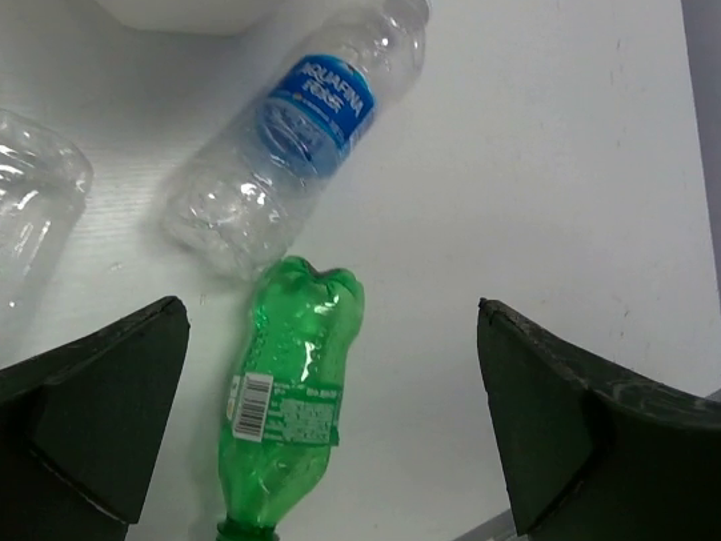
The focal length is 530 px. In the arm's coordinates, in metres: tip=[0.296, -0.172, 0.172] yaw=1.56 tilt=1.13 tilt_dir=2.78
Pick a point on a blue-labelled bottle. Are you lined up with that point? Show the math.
Blue-labelled bottle: at (300, 127)
Spot straight below the gripper: (165, 315)
Gap right in the image ≈ 0.050 m
Gap up in the image ≈ 0.099 m
Image right, in the arm's axes = (cos(yaw), sin(yaw)) = (cos(1.56), sin(1.56)) = (0.011, 1.000)
Image up, in the arm's axes = (-sin(yaw), cos(yaw)) = (-1.000, 0.011)
Move = gap right × image right + gap up × image up = 0.050 × (0.011, 1.000) + 0.099 × (-1.000, 0.011) = (-0.098, 0.051) m
Target = tip + move = (0.296, -0.172) + (-0.098, 0.051) = (0.198, -0.121) m
Distance to move = √((-0.098)² + 0.051²) = 0.110 m
Lined up (within 0.02 m)? 0.110 ≥ 0.02, so no
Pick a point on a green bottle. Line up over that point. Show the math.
Green bottle: at (289, 393)
Spot straight below the gripper: (165, 315)
Gap right in the image ≈ 0.045 m
Gap up in the image ≈ -0.038 m
Image right, in the arm's axes = (cos(yaw), sin(yaw)) = (cos(1.56), sin(1.56)) = (0.011, 1.000)
Image up, in the arm's axes = (-sin(yaw), cos(yaw)) = (-1.000, 0.011)
Move = gap right × image right + gap up × image up = 0.045 × (0.011, 1.000) + (-0.038) × (-1.000, 0.011) = (0.038, 0.045) m
Target = tip + move = (0.296, -0.172) + (0.038, 0.045) = (0.334, -0.127) m
Distance to move = √(0.038² + 0.045²) = 0.059 m
Lined up to begin with (within 0.02 m)? 0.059 ≥ 0.02, so no
